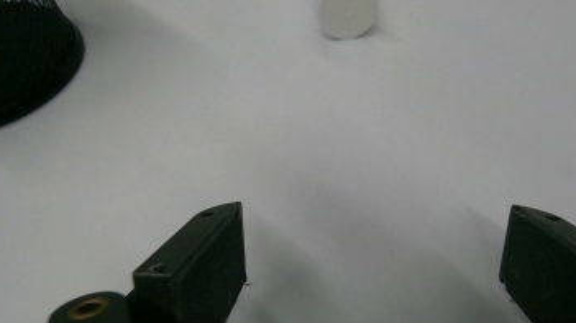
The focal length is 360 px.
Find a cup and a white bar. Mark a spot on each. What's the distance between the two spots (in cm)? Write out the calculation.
Cup: at (27, 68), depth ~ 14.5 cm
White bar: at (347, 18), depth ~ 15.9 cm
Difference in the image plane ~ 13.4 cm
Depth difference = 15.9 - 14.5 = 1.4 cm
Total distance = sqrt(difference in the image plane**2 + depth difference**2) = sqrt(13.4**2 + 1.4**2) = 13.5 cm
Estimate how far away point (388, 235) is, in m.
0.120
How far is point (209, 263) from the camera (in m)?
0.072
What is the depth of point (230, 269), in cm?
8.3
